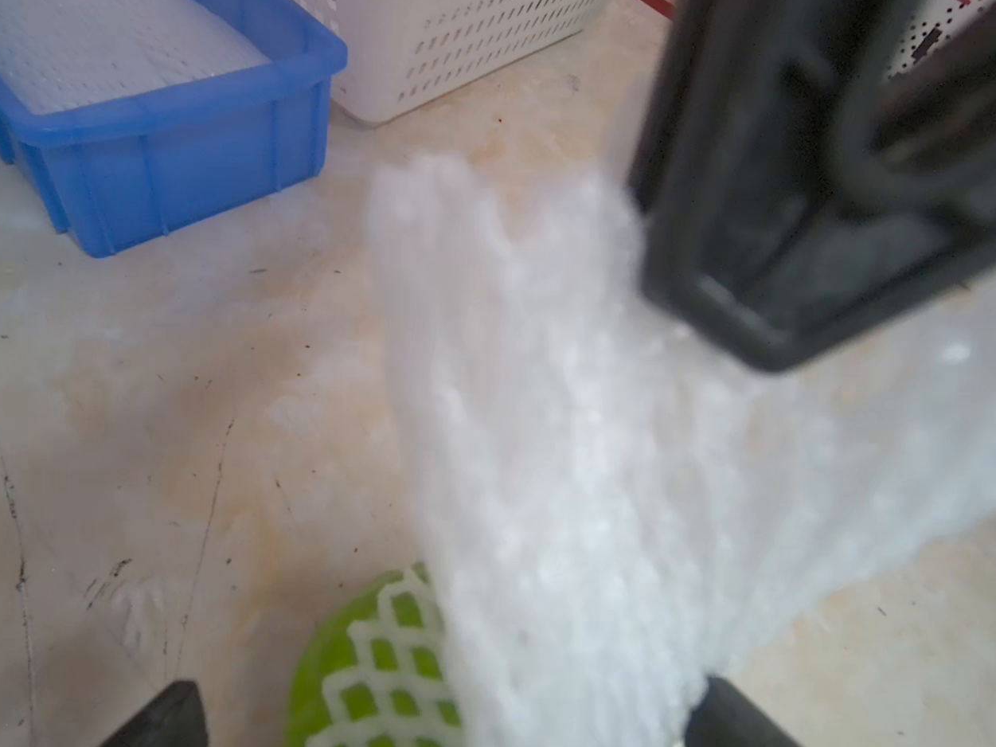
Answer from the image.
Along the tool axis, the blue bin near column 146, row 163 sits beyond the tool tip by 16 centimetres.
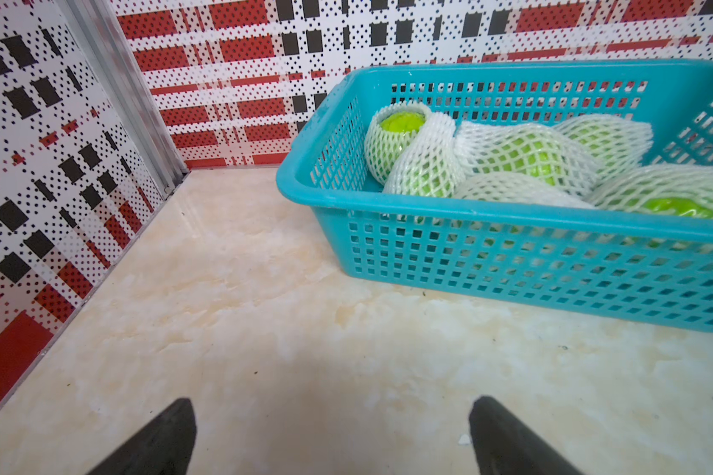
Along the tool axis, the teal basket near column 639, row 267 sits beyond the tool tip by 8 centimetres.
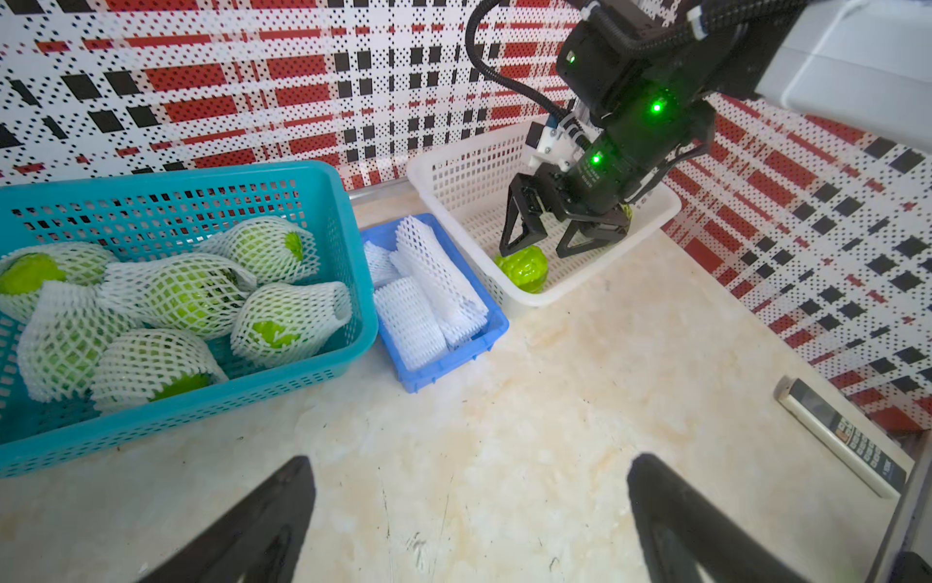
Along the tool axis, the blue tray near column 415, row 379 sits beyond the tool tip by 19 centimetres.
